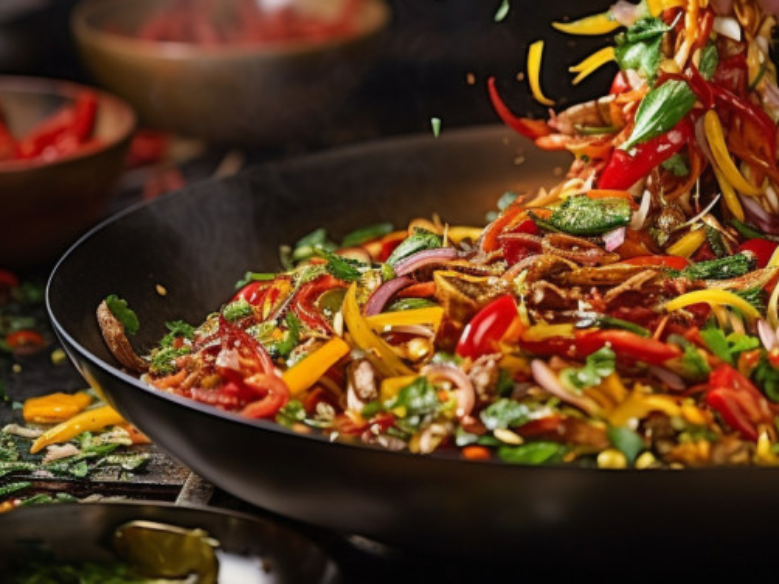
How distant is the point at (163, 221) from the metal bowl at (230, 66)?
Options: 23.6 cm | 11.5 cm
23.6 cm
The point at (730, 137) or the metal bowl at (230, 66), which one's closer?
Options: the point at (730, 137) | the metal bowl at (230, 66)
the point at (730, 137)
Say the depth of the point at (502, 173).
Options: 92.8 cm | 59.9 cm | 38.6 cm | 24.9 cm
92.8 cm
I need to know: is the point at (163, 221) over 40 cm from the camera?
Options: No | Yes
Yes
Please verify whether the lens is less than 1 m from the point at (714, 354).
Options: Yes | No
Yes
